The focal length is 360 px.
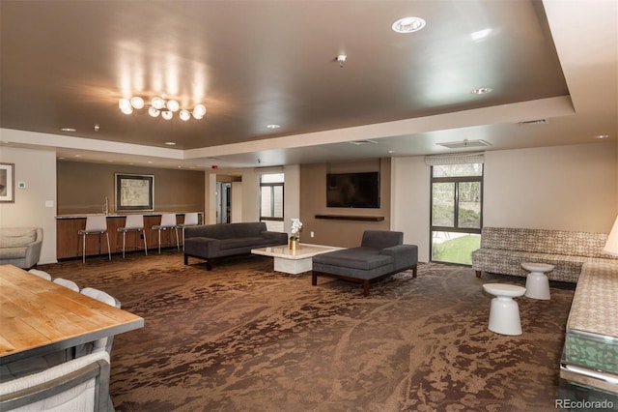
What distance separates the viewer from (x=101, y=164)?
960 cm

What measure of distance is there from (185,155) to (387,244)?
16.5 feet

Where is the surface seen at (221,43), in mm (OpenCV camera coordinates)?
(-634, -1180, 2592)

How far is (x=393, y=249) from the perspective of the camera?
5625mm

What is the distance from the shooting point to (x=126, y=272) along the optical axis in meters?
6.34

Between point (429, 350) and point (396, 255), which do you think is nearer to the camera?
point (429, 350)

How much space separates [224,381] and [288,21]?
2509 mm

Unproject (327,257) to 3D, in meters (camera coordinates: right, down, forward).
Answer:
(0.28, 0.77, 5.30)

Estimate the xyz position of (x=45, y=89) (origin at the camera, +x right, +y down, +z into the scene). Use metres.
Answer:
(-2.74, -1.21, 3.71)

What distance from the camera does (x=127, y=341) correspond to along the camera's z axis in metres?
3.29

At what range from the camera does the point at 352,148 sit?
20.8ft

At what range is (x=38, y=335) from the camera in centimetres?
155

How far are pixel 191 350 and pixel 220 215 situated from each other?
428 inches

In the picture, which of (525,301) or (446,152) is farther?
(446,152)

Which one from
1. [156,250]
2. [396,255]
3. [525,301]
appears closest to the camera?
[525,301]

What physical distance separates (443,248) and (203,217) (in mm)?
7354

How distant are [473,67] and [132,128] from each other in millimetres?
4964

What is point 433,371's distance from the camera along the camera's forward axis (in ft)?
9.11

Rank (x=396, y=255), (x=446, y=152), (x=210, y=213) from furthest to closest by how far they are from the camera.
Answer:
(x=210, y=213), (x=446, y=152), (x=396, y=255)

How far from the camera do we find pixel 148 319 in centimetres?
388

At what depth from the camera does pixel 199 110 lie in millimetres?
4086

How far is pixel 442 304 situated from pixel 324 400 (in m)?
2.70

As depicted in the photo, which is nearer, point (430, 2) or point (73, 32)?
point (430, 2)
